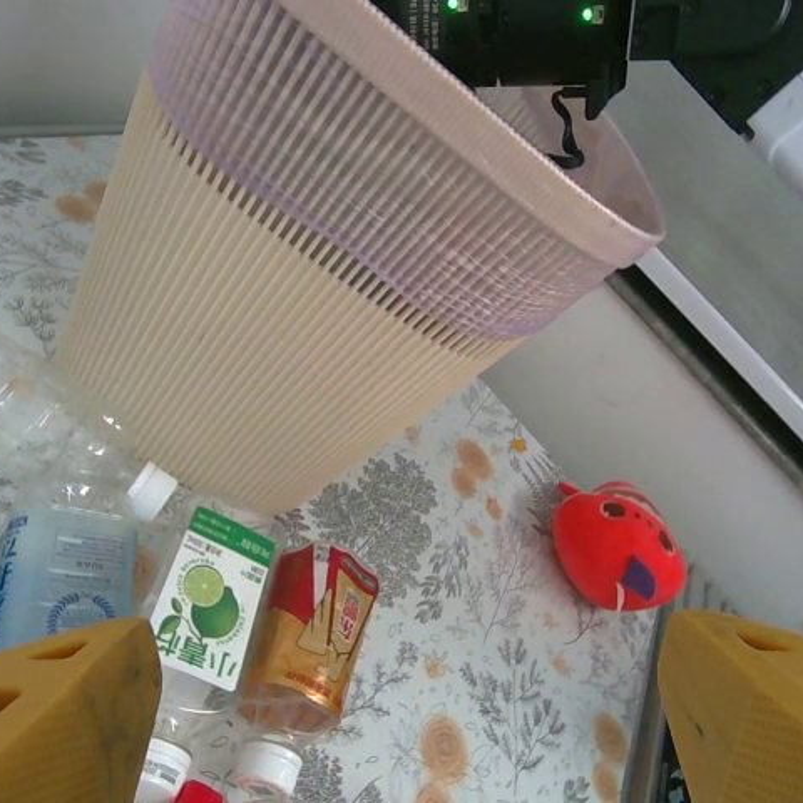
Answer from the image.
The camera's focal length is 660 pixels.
**Question:** Which side edge of the image, right or left, would the lime-label bottle at (211, 599) reach if pushed sideways along the longest route out?
a. left
b. right
**Answer:** b

**Question:** If you stood in front of the camera looking at it, would the bin at (255, 318) be on your right?
a. yes
b. no
**Answer:** a

**Question:** If horizontal pixel positions are counted from the image's right edge, is the lime-label bottle at (211, 599)'s value larger or smaller than the gripper's?
a. smaller
b. larger
**Answer:** b

**Question:** With the camera held level facing north, which way from centre lies the bin at (255, 318), west or east?
a. east
b. west
**Answer:** b

